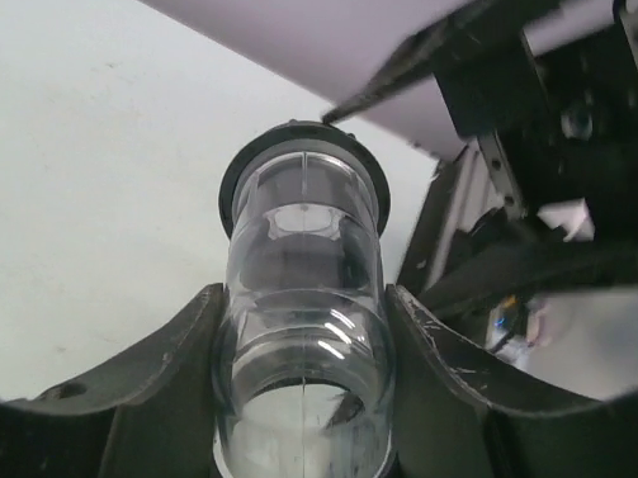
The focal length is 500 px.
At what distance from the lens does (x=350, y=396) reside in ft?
0.36

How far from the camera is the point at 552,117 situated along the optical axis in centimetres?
22.3

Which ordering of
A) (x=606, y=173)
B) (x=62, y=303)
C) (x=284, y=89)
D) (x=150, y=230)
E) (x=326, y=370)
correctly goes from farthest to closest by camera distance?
1. (x=284, y=89)
2. (x=150, y=230)
3. (x=62, y=303)
4. (x=606, y=173)
5. (x=326, y=370)

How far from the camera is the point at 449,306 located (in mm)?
222

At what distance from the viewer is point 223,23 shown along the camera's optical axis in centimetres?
82.0

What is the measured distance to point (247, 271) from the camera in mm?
132

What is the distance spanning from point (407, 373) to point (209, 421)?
44 mm

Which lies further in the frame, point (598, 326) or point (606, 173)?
point (598, 326)

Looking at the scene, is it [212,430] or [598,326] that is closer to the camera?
[212,430]

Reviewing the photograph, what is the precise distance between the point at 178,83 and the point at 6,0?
0.26 metres

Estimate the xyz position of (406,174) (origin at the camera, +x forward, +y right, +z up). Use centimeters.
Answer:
(72.0, 12.7, 9.4)

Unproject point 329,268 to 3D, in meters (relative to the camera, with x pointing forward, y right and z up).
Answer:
(0.130, 0.003, -0.007)

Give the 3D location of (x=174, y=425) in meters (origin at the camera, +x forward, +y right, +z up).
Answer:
(0.082, -0.024, -0.031)

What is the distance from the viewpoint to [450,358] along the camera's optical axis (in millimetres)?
90

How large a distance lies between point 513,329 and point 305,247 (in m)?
0.53

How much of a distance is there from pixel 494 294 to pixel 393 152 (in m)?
0.55

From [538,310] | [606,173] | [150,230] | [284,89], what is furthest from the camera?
[284,89]

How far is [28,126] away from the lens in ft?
1.77

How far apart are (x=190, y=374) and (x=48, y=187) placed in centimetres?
48.6

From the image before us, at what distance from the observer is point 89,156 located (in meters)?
0.54

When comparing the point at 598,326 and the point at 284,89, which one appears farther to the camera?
the point at 284,89

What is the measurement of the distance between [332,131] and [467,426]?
136 mm

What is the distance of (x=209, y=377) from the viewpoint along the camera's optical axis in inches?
4.30
